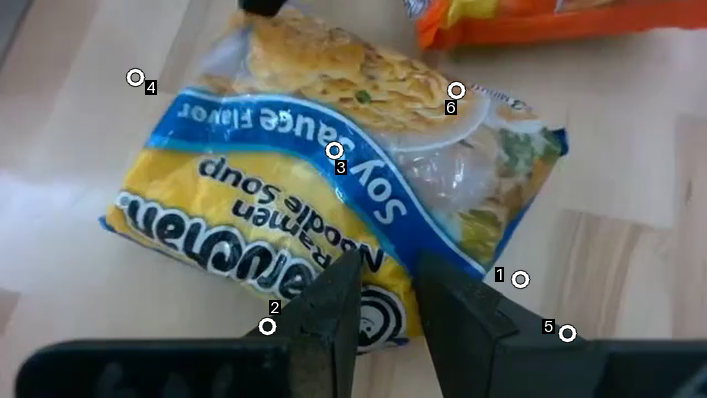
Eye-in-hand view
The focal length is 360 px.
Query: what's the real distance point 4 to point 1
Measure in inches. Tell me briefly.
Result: They're about 7.2 inches apart.
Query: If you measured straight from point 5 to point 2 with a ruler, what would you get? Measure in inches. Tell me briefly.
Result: I get 2.0 inches.
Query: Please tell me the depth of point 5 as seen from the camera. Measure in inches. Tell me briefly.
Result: Its depth is about 2.4 inches.
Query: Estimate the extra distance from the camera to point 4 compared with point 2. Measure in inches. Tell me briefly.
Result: Point 4 is 3.9 inches farther back.
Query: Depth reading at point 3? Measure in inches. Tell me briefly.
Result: Close to 4.2 inches.
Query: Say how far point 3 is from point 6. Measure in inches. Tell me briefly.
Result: I'd say 1.7 inches.
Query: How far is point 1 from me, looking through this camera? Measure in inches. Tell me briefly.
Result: The camera is 5.1 inches from point 1.
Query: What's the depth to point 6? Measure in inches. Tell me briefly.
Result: Approximately 4.4 inches.
